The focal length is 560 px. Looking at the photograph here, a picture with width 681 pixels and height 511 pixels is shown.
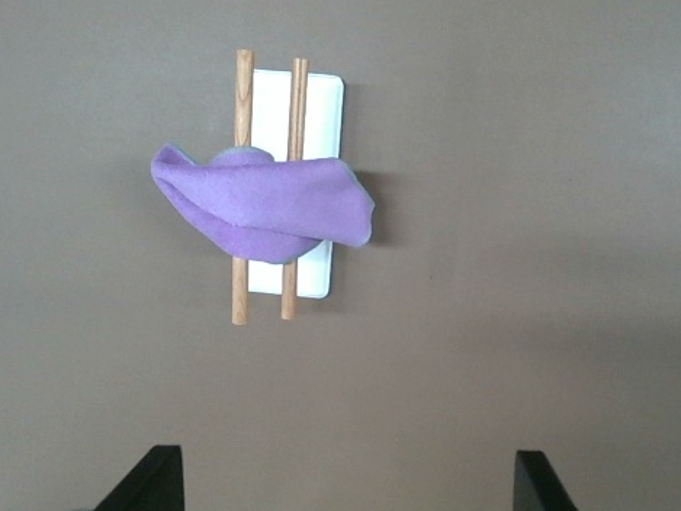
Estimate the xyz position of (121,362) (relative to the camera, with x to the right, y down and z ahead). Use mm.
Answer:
(-260, 128, 690)

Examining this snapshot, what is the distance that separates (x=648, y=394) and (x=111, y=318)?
628 millimetres

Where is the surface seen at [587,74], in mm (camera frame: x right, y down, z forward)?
(256, -187, 565)

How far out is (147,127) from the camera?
64.0 centimetres

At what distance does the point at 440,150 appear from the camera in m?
0.599

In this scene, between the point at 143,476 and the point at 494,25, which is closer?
the point at 143,476

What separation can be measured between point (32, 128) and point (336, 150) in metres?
0.343

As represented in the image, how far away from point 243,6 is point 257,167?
223 millimetres

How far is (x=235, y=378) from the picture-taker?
673 mm

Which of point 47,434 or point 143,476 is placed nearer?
point 143,476

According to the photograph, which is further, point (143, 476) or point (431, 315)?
point (431, 315)

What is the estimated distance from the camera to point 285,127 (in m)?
0.613

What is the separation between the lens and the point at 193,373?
2.230 ft

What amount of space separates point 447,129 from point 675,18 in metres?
0.253

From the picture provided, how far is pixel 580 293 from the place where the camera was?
60.0 cm

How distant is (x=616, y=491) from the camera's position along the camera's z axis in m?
0.628

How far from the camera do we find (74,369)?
0.699 m

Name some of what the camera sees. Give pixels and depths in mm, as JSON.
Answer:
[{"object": "rack", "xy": [298, 118], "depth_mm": 514}, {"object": "towel", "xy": [264, 205], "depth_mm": 490}]
